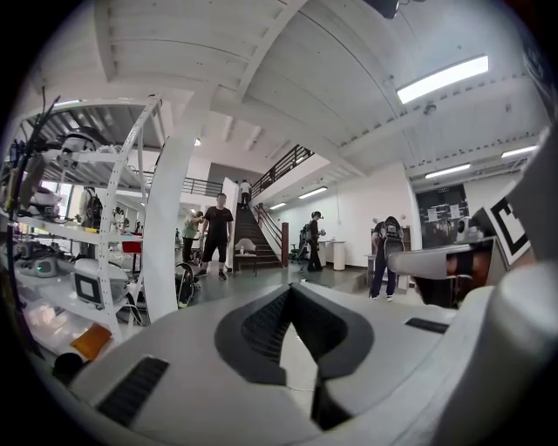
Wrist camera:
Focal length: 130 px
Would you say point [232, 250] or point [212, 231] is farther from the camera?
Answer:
point [232, 250]
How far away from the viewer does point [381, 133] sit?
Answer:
about 150cm
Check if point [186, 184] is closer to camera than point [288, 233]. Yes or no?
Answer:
no
